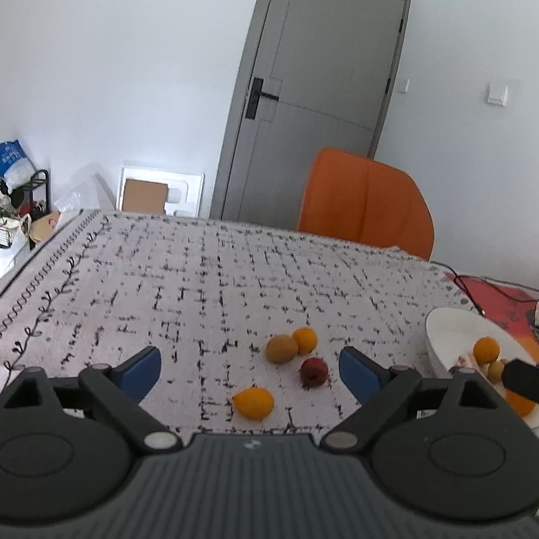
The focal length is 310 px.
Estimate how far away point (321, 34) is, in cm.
126.3
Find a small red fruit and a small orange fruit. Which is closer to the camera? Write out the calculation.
Small red fruit: pixel (313, 371), depth ≈ 24.1 cm
Small orange fruit: pixel (253, 403), depth ≈ 20.4 cm
Depths: 20.4 < 24.1
Answer: small orange fruit
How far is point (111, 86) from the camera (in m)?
1.283
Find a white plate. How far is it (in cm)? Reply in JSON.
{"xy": [453, 330], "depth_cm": 33.3}
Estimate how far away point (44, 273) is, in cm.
28.8
